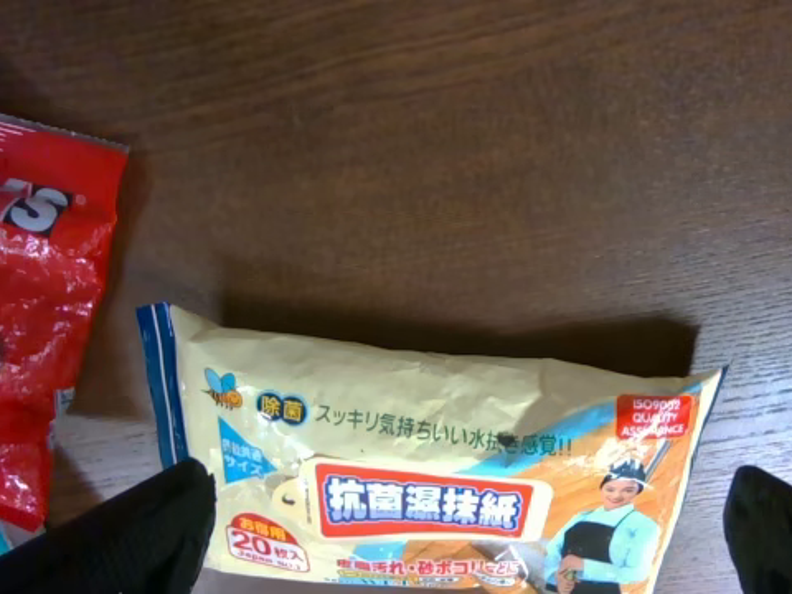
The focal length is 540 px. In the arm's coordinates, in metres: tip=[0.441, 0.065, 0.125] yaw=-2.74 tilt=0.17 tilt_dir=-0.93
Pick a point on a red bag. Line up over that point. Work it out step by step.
Red bag: pixel (30, 174)
Going straight down, the gripper lands at: (482, 297)
Gap right in the image ≈ -0.174 m
Gap up in the image ≈ 0.051 m
Image right, in the arm's axes = (cos(yaw), sin(yaw)) = (cos(-2.74), sin(-2.74)) = (-0.920, -0.391)
Image up, in the arm's axes = (-sin(yaw), cos(yaw)) = (0.391, -0.920)
Move = gap right · image right + gap up · image up = -0.174 · (-0.920, -0.391) + 0.051 · (0.391, -0.920) = (0.180, 0.021) m
Goal = tip + move = (0.441, 0.065) + (0.180, 0.021) = (0.621, 0.086) m
Length of the move = √(0.180² + 0.021²) = 0.181 m
Lined up before moving (within 0.02 m)? 0.181 ≥ 0.02, so no
